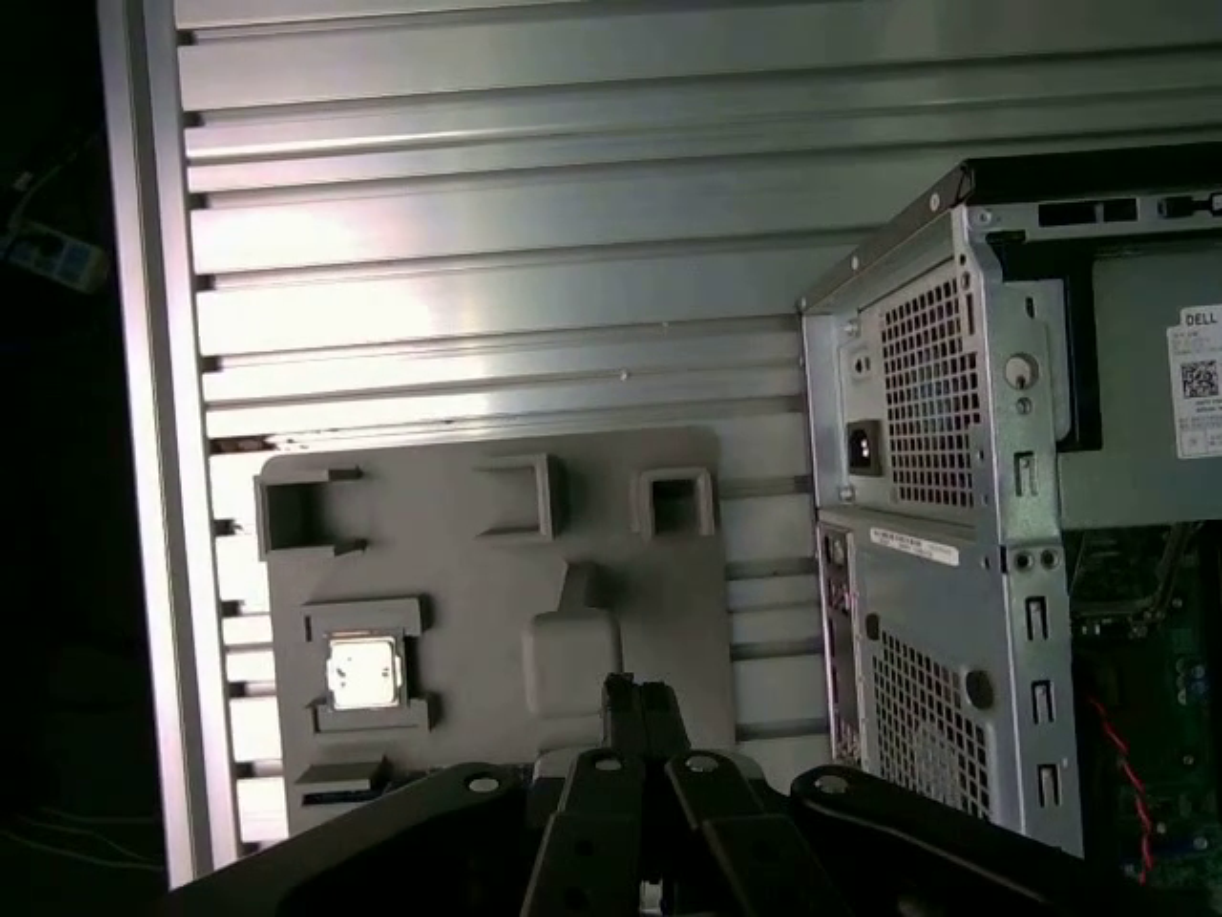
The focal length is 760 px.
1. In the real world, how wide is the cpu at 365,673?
From the image, the width of the cpu at 365,673 is estimated at 3.5 centimetres.
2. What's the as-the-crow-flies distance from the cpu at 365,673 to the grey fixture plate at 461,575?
Taking depth into account, the cpu at 365,673 and the grey fixture plate at 461,575 are 6.2 centimetres apart.
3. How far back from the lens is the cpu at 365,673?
The cpu at 365,673 has a depth from the camera of 34.9 centimetres.
